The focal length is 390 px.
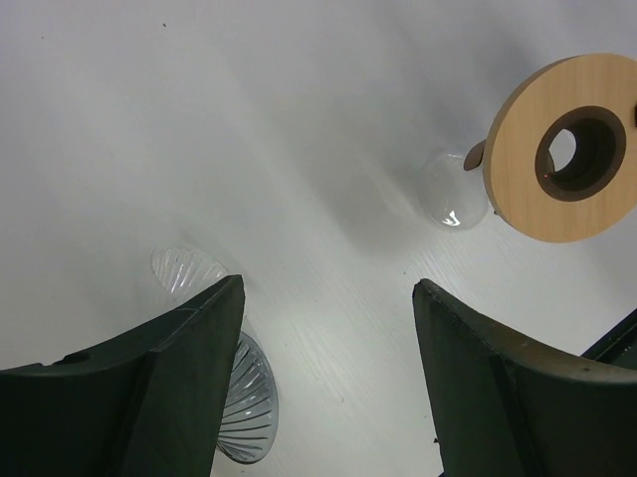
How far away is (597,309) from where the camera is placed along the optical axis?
44.2 cm

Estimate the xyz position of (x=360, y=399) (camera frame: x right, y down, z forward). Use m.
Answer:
(0.038, 0.163, 0.393)

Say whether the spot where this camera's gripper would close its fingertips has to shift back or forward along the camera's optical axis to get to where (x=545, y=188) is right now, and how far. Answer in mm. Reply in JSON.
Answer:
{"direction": "forward", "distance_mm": 118}

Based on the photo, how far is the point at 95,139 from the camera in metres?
0.367

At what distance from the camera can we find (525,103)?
0.798 ft

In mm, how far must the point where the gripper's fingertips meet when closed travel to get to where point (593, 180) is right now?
230

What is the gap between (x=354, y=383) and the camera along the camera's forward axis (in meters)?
0.393

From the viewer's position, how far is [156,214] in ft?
1.220

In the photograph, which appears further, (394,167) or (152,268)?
(394,167)

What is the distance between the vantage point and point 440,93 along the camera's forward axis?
426 mm

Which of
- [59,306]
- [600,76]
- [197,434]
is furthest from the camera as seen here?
[59,306]

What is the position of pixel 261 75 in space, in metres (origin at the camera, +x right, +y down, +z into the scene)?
(-0.064, -0.168, 0.395)

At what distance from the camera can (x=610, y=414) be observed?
4.8 centimetres

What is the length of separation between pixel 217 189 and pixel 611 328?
0.467 metres

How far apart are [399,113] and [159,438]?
1.304 ft

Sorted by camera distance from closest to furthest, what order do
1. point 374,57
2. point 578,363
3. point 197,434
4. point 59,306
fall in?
point 578,363, point 197,434, point 59,306, point 374,57

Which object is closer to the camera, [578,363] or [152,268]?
[578,363]

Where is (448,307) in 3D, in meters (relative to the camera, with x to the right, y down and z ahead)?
(0.036, 0.020, 0.111)

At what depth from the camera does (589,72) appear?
23.5 centimetres

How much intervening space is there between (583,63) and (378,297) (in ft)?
0.847

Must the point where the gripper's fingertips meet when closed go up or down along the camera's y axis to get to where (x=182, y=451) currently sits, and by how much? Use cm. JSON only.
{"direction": "down", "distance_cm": 3.2}

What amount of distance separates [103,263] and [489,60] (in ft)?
1.513

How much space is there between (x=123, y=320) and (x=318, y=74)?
312 millimetres

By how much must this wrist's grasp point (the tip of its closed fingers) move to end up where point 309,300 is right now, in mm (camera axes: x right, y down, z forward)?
(-16, 43, 241)

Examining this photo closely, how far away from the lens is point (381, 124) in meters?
0.413

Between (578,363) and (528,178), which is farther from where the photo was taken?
(528,178)

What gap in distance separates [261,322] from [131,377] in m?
0.320
